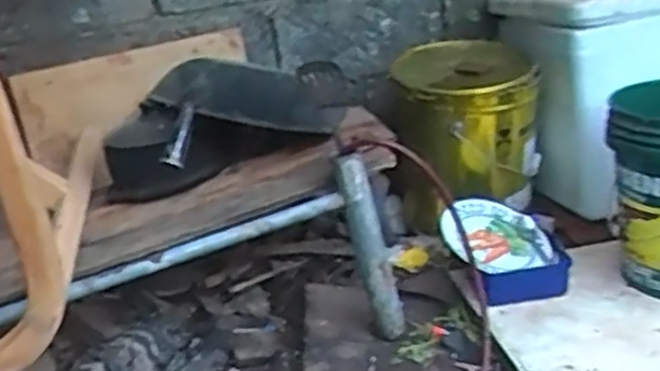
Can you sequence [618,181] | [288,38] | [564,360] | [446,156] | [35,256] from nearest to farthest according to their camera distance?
[35,256], [564,360], [618,181], [446,156], [288,38]

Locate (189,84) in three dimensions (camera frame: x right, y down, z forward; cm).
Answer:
(-23.7, -17.1, 137.7)

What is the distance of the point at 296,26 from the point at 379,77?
21.3cm

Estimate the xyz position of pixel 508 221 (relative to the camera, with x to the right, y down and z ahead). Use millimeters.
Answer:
(329, 67, 1500)

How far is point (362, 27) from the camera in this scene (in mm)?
1782

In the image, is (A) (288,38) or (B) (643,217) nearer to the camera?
(B) (643,217)

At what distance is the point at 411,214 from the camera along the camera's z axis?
172.6 centimetres

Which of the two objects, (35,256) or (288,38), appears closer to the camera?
(35,256)

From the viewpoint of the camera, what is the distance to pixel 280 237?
1.653 meters

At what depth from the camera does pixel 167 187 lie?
1446 mm

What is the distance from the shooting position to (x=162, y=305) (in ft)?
5.097

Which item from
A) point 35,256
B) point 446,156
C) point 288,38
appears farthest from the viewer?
point 288,38

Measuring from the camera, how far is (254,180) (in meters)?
1.405

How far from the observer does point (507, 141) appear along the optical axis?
1554 mm

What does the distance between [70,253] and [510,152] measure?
2.718 ft

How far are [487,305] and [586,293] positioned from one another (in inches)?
6.66

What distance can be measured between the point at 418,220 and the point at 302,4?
0.527m

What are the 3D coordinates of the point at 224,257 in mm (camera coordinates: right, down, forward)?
(-208, 141, 1602)

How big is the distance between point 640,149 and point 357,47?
702 mm

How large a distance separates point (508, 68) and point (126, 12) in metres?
0.781

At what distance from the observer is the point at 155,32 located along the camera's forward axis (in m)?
1.704

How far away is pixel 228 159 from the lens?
4.687 ft

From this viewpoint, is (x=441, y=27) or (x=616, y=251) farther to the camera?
(x=441, y=27)
